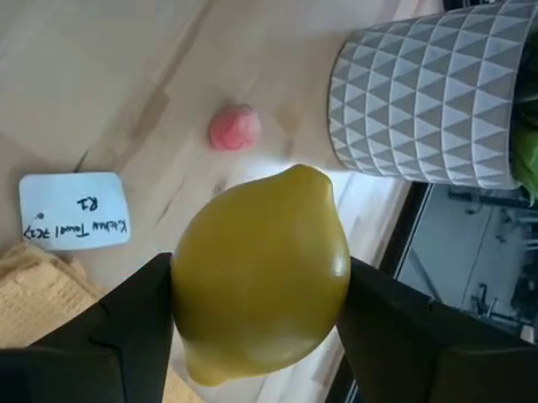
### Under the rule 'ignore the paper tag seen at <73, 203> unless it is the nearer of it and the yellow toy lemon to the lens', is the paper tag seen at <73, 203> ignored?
Yes

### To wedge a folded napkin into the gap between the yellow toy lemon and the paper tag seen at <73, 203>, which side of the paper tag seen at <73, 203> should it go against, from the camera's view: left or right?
Right

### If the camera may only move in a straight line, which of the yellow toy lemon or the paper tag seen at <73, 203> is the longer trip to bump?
The paper tag

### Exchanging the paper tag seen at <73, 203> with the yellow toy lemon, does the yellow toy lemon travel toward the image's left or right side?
Left

